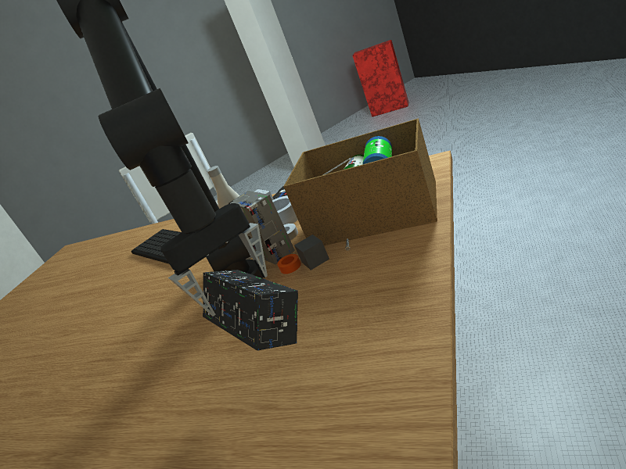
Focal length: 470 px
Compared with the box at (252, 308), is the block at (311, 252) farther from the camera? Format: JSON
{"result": true}

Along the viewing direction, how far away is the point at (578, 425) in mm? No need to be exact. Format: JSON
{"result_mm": 1310}

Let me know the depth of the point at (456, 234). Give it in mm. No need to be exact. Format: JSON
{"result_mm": 2328}

